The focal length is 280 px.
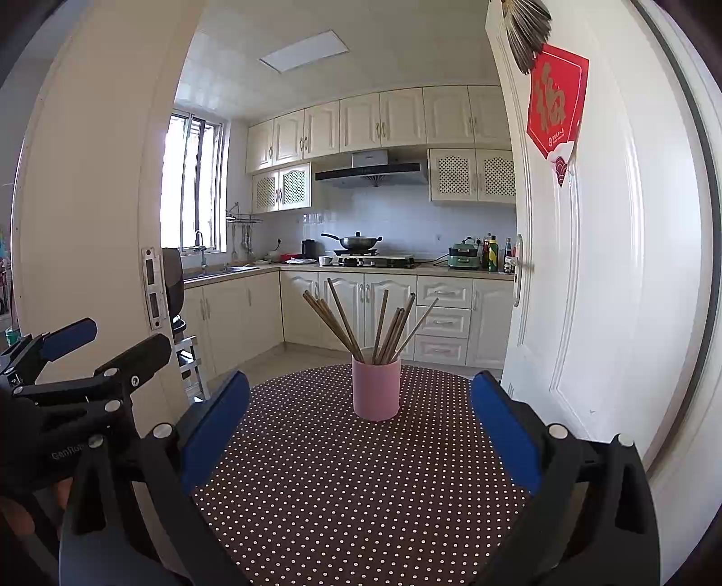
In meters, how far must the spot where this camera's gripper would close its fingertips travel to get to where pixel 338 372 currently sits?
0.491

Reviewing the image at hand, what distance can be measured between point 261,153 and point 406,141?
1407 millimetres

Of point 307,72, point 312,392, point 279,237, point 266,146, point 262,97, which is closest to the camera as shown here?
point 312,392

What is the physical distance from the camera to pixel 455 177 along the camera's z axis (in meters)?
1.866

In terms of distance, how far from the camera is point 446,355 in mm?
1924

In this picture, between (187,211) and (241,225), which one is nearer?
(187,211)

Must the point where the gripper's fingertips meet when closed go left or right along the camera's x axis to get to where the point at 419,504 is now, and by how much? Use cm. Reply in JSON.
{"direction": "right", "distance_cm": 7.0}

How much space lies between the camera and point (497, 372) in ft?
5.839

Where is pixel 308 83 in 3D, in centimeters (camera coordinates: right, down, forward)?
(-38.5, -168.6, 170.8)

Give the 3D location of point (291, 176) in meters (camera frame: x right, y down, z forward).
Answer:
(-0.613, -1.116, 2.378)

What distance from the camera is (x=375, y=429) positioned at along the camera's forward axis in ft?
1.327

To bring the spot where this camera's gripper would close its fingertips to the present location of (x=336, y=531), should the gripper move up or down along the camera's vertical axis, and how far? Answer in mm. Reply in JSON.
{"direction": "down", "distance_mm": 211}

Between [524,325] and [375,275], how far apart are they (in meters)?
1.315

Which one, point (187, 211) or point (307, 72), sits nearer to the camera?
point (307, 72)

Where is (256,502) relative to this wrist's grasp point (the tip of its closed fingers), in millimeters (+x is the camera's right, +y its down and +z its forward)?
(-119, 205, 118)

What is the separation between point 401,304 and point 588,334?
1.586 meters

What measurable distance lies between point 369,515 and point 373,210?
2383 mm

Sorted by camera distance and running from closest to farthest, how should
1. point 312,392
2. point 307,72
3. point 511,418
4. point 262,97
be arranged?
1. point 511,418
2. point 312,392
3. point 307,72
4. point 262,97

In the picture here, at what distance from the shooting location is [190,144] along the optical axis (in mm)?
1880

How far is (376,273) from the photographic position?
2.003m

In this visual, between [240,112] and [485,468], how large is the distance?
2.922m

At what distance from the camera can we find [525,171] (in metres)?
0.697

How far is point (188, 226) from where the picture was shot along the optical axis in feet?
6.677

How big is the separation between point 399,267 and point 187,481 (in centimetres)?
207.8

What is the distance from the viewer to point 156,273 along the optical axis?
0.382 meters

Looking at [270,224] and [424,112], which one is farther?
[270,224]

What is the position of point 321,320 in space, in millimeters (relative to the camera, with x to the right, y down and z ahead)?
(-294, 192, 2255)
